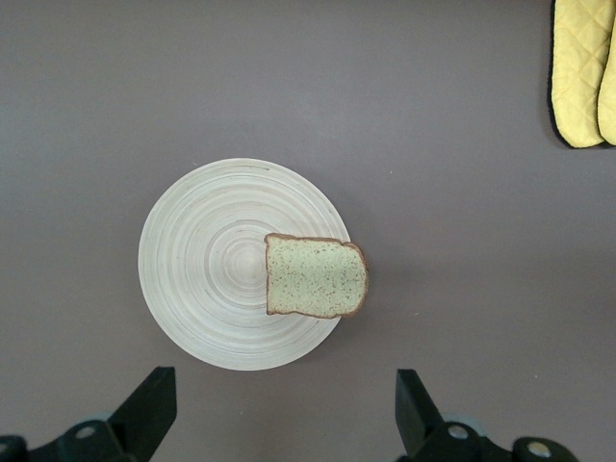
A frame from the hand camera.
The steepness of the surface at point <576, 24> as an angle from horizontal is 8°.
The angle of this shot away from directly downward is 7°.
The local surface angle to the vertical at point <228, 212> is 77°.
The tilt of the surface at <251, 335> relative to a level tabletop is 15°.
